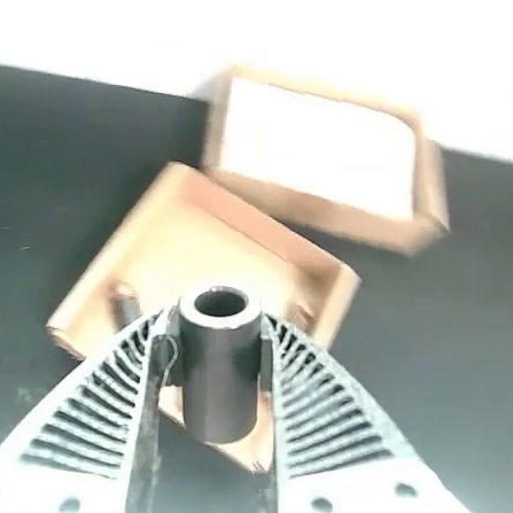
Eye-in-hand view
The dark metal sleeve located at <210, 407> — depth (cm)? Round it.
13 centimetres

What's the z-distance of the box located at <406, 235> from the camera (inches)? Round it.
17 inches

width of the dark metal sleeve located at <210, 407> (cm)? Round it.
2 centimetres

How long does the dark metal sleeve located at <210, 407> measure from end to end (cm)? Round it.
4 centimetres

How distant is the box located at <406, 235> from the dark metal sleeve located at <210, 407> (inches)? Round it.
13 inches

